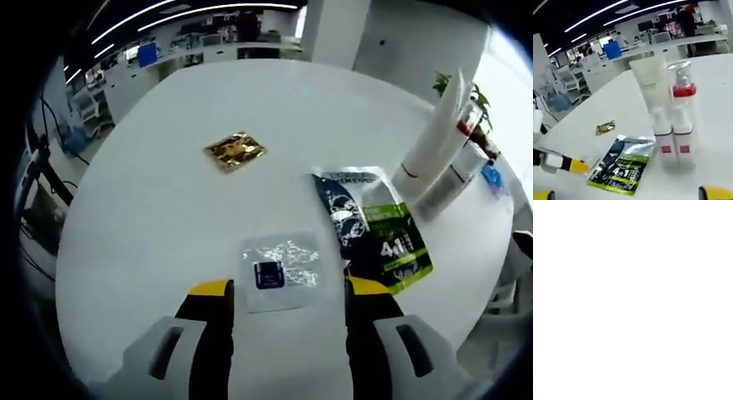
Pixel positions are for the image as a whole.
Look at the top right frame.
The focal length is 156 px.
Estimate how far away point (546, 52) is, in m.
4.10
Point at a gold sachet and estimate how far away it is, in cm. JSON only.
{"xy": [604, 126], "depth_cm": 50.3}
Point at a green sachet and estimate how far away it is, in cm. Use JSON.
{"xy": [623, 161], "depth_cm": 32.3}
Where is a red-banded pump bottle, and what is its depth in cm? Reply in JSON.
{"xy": [684, 90], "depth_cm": 22.7}
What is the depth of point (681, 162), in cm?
24.3
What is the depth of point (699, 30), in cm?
265.1
